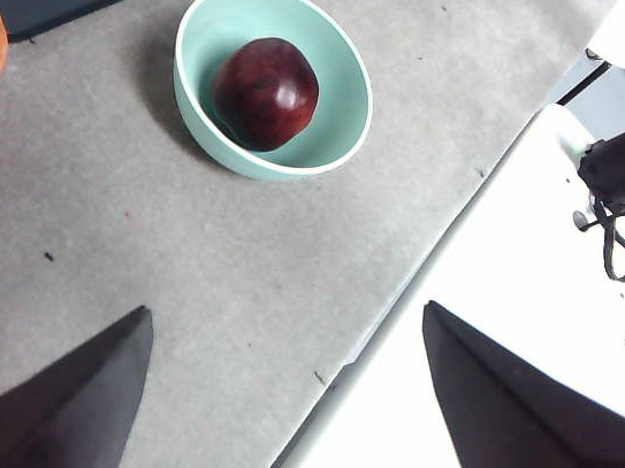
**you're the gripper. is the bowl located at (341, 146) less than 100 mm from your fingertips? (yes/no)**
no

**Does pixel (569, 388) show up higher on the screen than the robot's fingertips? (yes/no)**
no

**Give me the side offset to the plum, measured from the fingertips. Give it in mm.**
14 left

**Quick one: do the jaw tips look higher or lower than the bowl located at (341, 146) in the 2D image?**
lower

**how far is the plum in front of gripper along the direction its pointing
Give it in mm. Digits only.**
179

